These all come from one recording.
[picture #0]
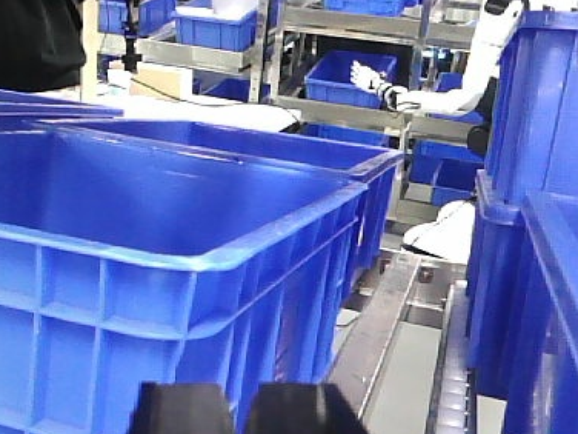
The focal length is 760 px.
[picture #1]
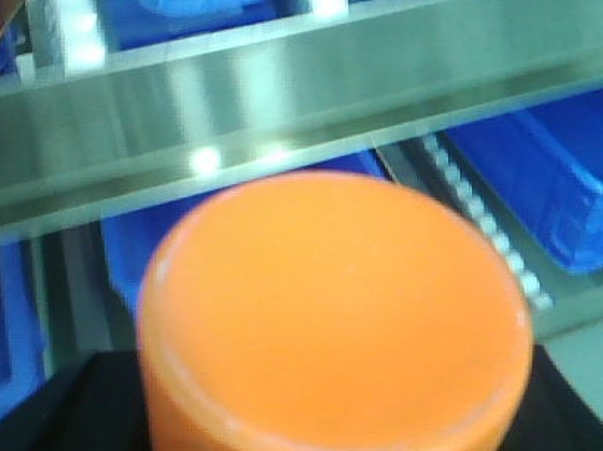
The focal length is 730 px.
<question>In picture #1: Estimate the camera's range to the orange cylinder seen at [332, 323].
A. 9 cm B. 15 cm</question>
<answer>A</answer>
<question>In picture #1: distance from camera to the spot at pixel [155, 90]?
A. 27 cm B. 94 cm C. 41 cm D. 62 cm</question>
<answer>C</answer>
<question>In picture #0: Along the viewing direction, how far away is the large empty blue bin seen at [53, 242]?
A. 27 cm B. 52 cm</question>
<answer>A</answer>
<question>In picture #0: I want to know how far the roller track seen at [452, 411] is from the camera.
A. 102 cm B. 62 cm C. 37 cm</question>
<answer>B</answer>
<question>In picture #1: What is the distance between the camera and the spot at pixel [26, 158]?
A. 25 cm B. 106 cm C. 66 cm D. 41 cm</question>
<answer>D</answer>
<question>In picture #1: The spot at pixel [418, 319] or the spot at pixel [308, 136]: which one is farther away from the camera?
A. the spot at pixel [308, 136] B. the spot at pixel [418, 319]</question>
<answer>A</answer>
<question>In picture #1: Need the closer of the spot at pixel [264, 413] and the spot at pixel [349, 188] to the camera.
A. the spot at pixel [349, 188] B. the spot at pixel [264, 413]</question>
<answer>B</answer>
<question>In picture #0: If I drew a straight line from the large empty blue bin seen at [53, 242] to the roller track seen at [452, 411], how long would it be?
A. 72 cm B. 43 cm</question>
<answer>B</answer>
